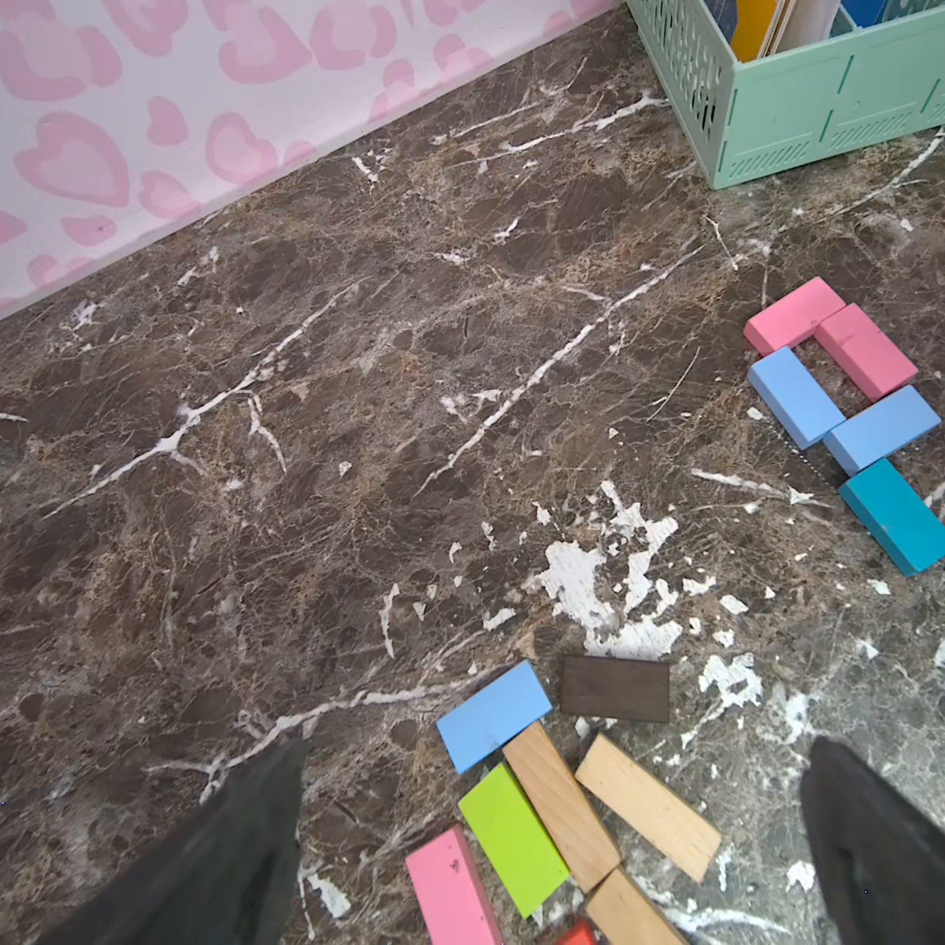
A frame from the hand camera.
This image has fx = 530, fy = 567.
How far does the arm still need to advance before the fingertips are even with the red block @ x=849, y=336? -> 0.290 meters
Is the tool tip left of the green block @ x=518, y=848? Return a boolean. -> false
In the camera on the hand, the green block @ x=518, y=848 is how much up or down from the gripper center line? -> down 0.196 meters
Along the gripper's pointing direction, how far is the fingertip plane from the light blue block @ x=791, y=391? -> 0.266 meters
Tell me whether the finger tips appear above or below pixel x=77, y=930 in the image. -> above
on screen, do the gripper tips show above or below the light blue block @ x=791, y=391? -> below
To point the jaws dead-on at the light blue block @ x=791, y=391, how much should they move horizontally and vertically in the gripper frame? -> right 0.156 meters, down 0.024 meters
